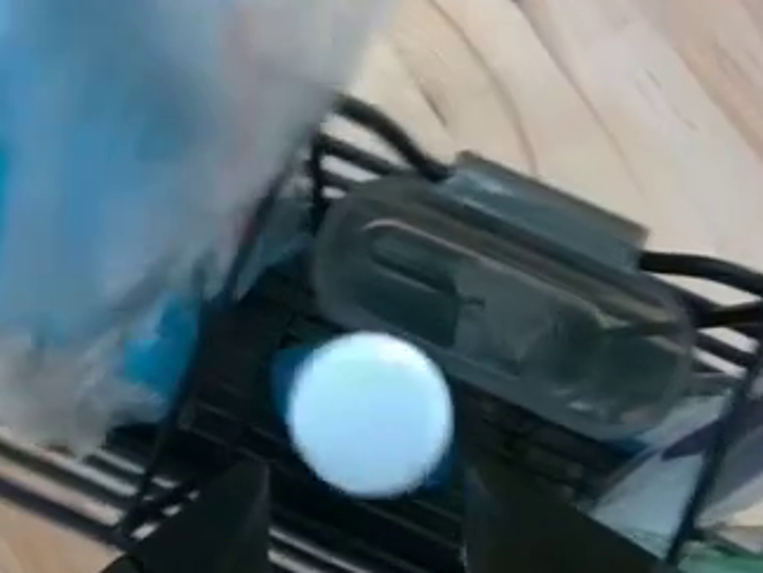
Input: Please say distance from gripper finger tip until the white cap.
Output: 15 mm.
